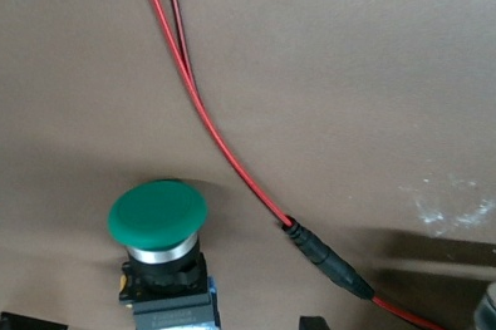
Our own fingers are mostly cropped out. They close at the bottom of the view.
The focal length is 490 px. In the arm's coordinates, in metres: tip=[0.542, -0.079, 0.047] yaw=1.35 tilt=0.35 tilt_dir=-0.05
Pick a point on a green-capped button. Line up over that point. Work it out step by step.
Green-capped button: pixel (161, 270)
Where the gripper would land: (157, 273)
Offset right in the picture: about 0.002 m
Offset up in the picture: about 0.001 m
Picture right, in the arm's axes = (cos(yaw), sin(yaw)) = (cos(1.35), sin(1.35)) = (0.219, 0.976)
Picture up, in the arm's axes = (-sin(yaw), cos(yaw)) = (-0.976, 0.219)
Move = offset right * picture right + offset up * picture up = 0.002 * (0.219, 0.976) + 0.001 * (-0.976, 0.219) = (-0.001, 0.002) m
New position = tip + move = (0.542, -0.079) + (-0.001, 0.002) = (0.541, -0.077) m
Distance to move = sqrt((-0.001)^2 + 0.002^2) = 0.002 m
Lined up before the move (within 0.02 m)? 0.002 < 0.02, so yes
